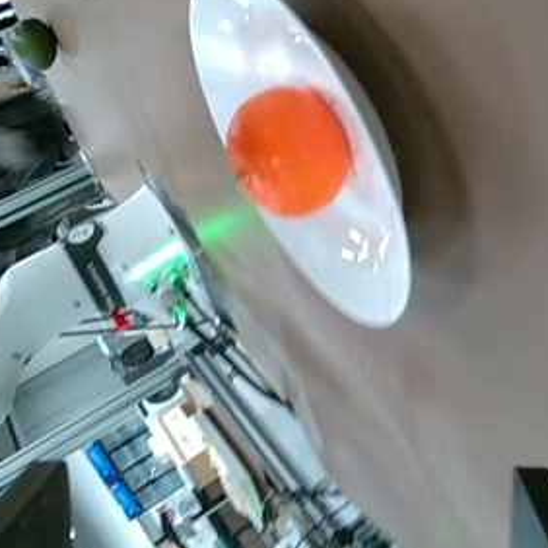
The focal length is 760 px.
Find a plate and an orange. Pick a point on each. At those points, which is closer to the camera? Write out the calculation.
Plate: pixel (253, 45), depth ~ 44.2 cm
Orange: pixel (288, 146), depth ~ 39.6 cm
Compare the depths: 39.6 < 44.2
Closer to the camera: orange
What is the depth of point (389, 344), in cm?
54.2
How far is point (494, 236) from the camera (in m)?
0.350
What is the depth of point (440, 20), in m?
0.306
